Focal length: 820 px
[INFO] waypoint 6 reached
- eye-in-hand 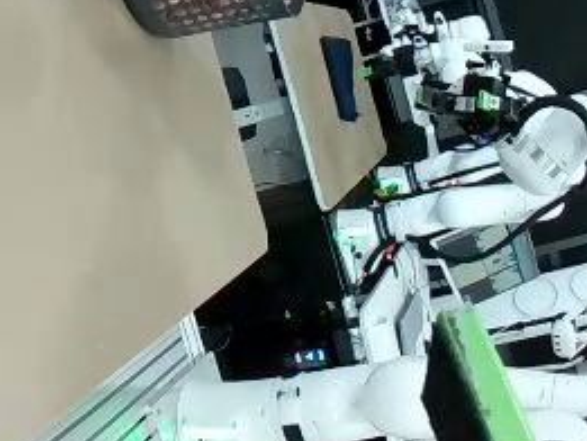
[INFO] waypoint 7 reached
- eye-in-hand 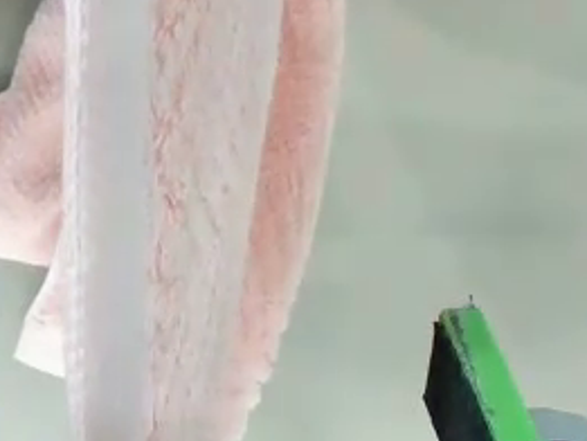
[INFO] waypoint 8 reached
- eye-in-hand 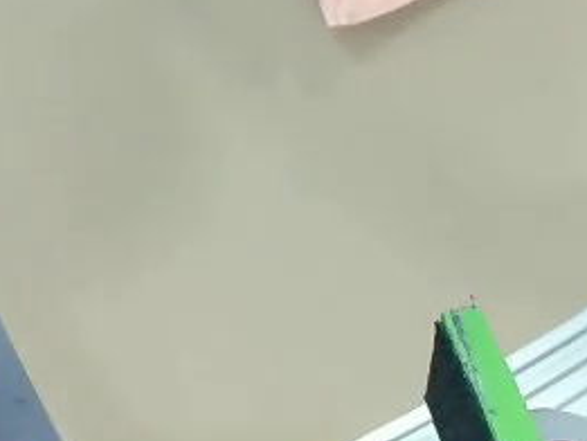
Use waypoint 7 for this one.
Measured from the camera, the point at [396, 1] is 0.474 m away.
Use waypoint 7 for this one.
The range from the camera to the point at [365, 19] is 0.482 m.
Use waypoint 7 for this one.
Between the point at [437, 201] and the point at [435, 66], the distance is 0.087 m.
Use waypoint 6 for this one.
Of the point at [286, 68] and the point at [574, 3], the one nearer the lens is the point at [286, 68].
